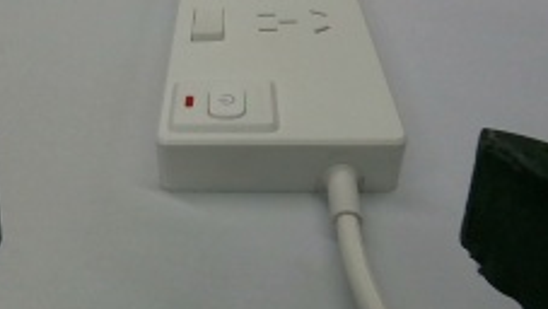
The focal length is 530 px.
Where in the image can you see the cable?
[363,286]

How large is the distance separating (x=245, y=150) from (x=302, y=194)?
28mm

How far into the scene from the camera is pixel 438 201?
0.196 metres

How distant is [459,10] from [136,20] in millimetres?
173

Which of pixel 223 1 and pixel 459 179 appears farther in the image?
pixel 223 1

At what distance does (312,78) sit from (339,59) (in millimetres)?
17

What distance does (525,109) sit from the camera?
0.771 feet

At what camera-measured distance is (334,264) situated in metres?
0.176

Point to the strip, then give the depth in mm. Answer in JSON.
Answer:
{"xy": [278, 49], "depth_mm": 219}

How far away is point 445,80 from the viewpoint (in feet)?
0.811

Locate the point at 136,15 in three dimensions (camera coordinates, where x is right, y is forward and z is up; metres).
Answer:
(-0.077, 0.283, 0.078)

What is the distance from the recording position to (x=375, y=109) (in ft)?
0.638

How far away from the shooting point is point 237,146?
18.1 centimetres

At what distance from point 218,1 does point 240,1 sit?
0.010 m

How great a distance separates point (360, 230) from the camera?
0.608 feet

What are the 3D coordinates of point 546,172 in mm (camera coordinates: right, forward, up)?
(39, 84, -2)

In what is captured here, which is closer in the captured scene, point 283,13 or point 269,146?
point 269,146

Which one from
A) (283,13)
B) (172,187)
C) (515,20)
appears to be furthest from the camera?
(515,20)

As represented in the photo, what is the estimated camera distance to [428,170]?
8.18 inches
